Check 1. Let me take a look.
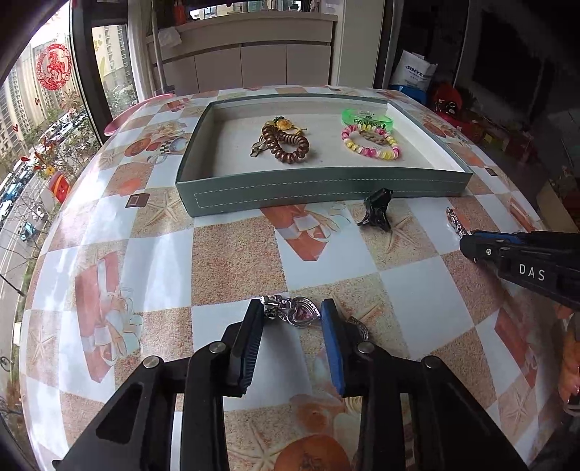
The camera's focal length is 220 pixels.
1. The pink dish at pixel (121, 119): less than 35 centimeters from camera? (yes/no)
no
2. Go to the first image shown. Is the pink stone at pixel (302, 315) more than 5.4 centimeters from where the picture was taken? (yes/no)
yes
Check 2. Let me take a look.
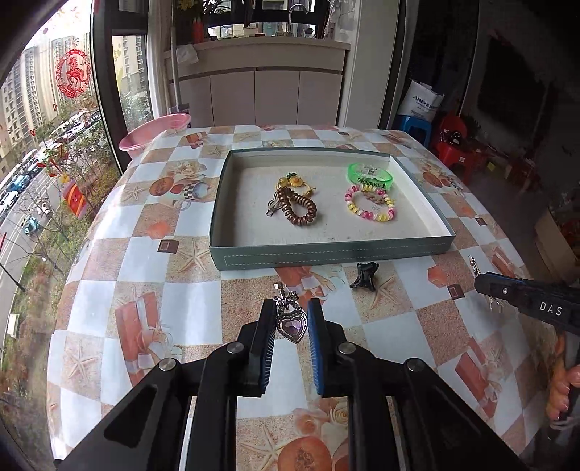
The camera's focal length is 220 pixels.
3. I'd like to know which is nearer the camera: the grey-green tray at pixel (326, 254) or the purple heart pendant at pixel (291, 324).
purple heart pendant
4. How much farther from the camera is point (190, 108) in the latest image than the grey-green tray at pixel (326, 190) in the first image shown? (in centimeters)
99
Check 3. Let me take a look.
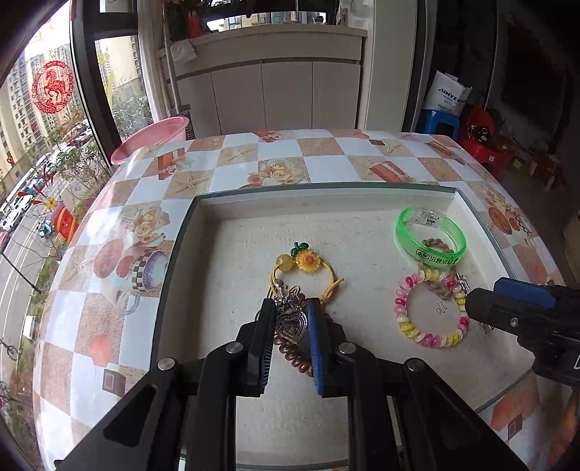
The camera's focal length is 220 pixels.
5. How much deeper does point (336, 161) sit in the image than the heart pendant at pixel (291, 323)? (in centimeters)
15
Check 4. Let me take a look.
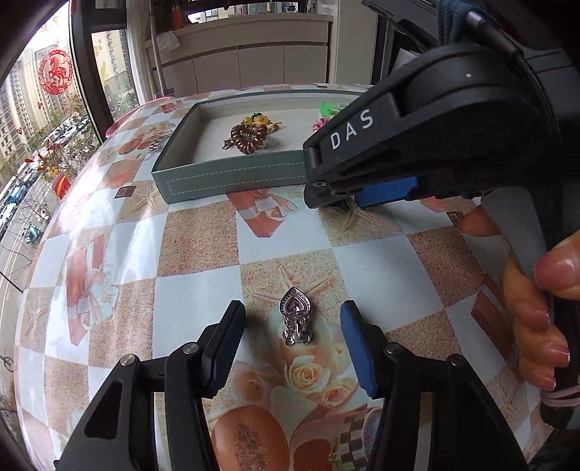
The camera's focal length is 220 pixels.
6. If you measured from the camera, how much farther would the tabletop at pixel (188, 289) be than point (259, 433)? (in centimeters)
5
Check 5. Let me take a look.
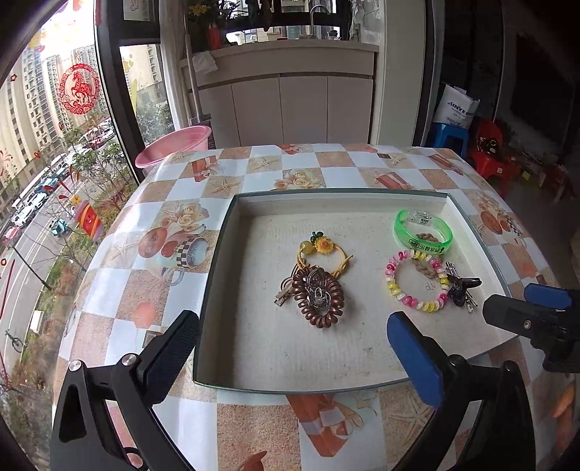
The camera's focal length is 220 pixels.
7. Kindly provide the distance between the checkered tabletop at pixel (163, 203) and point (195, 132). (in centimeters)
86
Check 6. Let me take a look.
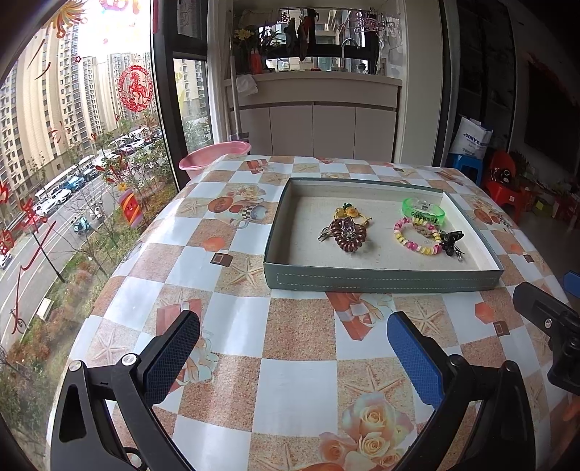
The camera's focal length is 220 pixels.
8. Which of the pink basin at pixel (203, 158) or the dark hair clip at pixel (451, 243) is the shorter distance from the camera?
dark hair clip
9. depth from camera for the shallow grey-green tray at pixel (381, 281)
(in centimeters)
21
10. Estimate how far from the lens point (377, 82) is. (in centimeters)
108
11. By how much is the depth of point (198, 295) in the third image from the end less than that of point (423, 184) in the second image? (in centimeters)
24
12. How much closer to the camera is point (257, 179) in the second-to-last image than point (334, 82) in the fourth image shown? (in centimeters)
80
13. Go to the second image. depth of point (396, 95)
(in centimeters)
115
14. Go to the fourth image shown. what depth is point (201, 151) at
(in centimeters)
23
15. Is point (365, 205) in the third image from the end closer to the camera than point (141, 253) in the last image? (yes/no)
yes
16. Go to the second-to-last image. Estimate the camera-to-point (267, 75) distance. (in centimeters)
102
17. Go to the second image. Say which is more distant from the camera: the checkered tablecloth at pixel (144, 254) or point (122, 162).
point (122, 162)
